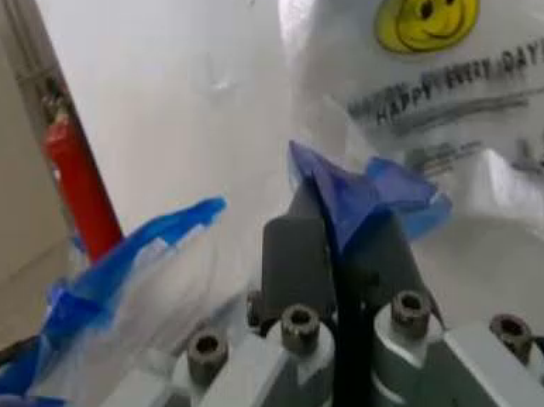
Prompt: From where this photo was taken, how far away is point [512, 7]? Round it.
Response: around 15 in

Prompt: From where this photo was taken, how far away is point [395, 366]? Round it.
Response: around 3 in

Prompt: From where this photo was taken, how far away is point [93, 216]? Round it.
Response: around 42 in

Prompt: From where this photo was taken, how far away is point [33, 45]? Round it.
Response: around 131 in

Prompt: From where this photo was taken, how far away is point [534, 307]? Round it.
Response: around 21 in

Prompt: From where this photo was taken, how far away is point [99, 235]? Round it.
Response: around 42 in

